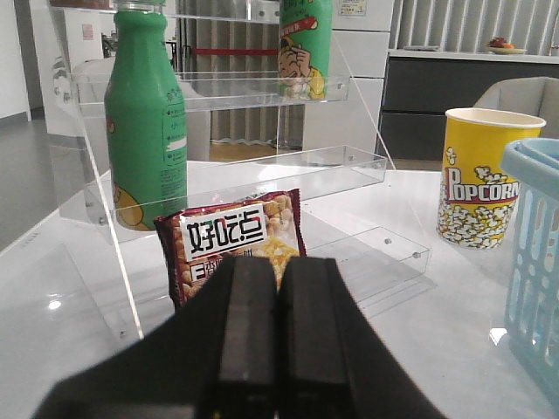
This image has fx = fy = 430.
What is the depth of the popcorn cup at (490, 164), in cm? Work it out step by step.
Physical span: about 19.1 cm
Opposite edges: (481, 248), (496, 110)
Span in pixels = sqrt((496 - 481)^2 + (248 - 110)^2) = 139 px
Depth = focal length * physical span / span in pixels = 430 * 19.1 / 139 = 59.1 cm
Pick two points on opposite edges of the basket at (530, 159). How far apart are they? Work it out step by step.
Physical span: about 20.2 cm
Opposite edges: (530, 139), (530, 373)
Span in pixels = 373 - 139 = 234 px
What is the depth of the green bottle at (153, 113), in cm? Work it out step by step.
Physical span: about 6.3 cm
Opposite edges: (106, 117), (184, 111)
Span in pixels = sqrt((184 - 106)^2 + (117 - 111)^2) = 78 px
Depth = focal length * physical span / span in pixels = 430 * 6.3 / 78 = 34.7 cm
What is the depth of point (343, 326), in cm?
8.3
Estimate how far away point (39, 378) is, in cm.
34.3
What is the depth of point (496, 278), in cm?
52.0
